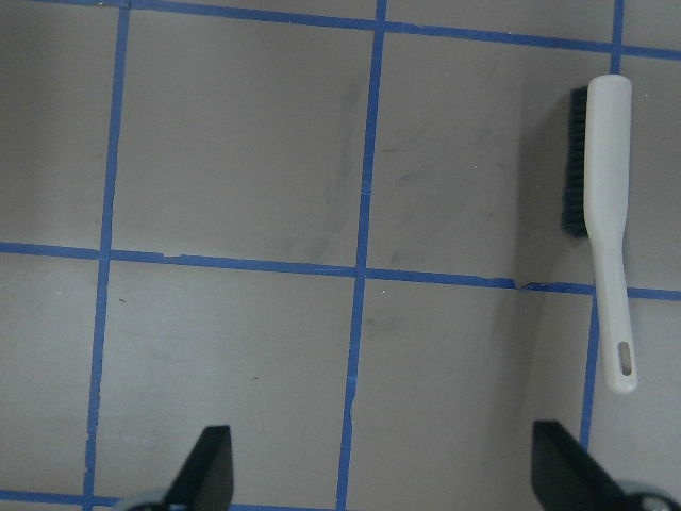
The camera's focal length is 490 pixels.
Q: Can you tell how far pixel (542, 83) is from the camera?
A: Close to 48 cm.
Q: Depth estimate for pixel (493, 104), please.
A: About 48 cm.
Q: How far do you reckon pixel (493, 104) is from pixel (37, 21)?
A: Around 44 cm.
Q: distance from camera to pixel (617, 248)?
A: I'd say 43 cm.
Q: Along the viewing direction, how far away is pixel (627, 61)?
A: About 49 cm from the camera.
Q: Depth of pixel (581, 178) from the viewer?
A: Close to 49 cm.
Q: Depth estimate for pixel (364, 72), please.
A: Its depth is about 48 cm.
